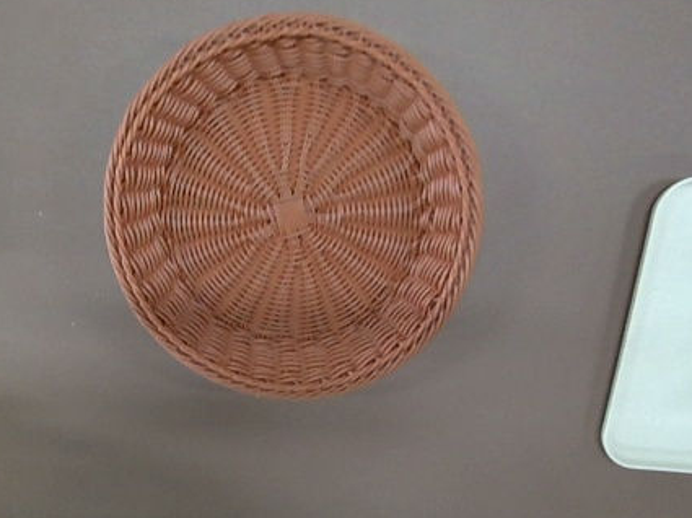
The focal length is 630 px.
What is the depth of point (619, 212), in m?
0.539
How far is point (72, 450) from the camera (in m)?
0.599
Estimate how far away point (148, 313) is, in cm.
50.9
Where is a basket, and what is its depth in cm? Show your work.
Position in the image: (295, 179)
Opposite edges: (293, 15), (293, 396)
Apparent span = 396 - 15 = 381 px
True span: about 28.9 cm
Depth = focal length * true span / apparent span = 630 * 28.9 / 381 = 47.8 cm
